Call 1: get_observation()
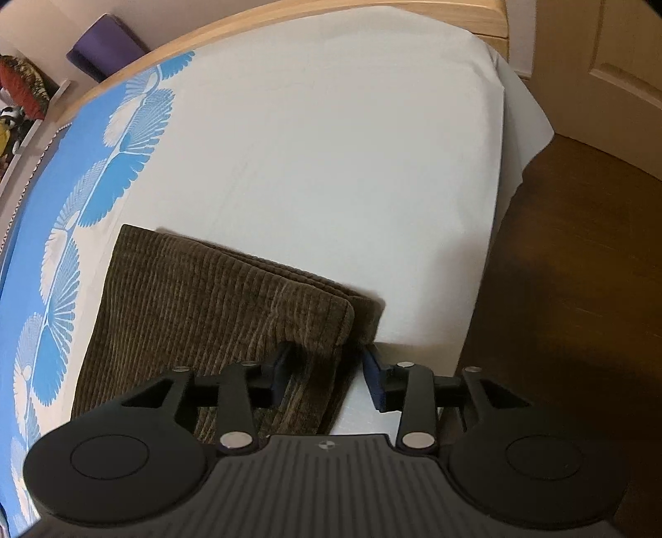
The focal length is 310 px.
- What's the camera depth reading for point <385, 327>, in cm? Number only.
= 17.1
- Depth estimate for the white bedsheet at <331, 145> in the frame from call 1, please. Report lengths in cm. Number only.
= 22.7
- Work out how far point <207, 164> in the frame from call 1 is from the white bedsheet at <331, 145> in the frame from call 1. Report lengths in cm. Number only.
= 12.7
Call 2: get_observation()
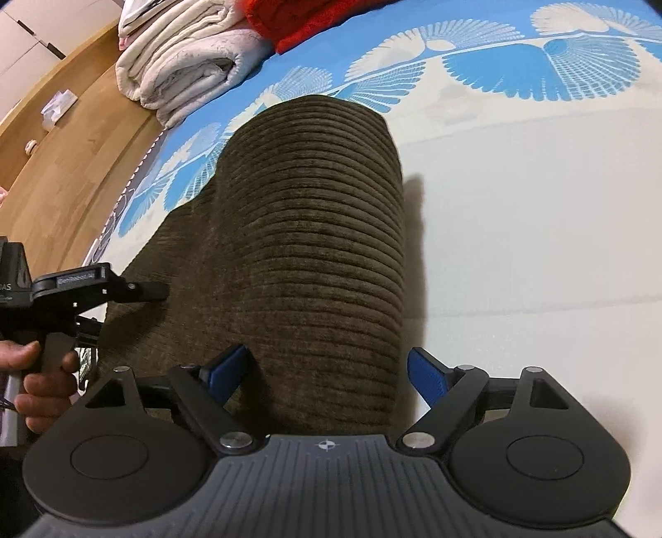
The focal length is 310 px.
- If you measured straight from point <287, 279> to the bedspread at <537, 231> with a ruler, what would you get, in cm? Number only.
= 15.6
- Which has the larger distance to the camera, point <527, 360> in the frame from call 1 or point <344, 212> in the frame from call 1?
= point <527, 360> in the frame from call 1
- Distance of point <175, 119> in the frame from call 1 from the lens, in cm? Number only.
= 32.9
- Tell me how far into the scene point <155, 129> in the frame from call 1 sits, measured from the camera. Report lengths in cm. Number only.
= 34.3
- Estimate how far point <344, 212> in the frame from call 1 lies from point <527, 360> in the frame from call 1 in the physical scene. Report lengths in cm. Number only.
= 50.5
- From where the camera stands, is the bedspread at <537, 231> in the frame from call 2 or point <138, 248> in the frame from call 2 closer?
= bedspread at <537, 231> in the frame from call 2
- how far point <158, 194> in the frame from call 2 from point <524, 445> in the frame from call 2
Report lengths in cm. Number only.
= 77.4
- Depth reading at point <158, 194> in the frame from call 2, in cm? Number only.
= 63.6
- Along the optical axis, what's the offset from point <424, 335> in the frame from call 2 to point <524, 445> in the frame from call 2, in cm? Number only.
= -12.9
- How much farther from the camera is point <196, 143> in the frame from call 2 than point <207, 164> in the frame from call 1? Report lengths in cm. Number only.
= 38.6
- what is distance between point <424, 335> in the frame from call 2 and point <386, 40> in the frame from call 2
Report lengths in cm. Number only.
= 50.6
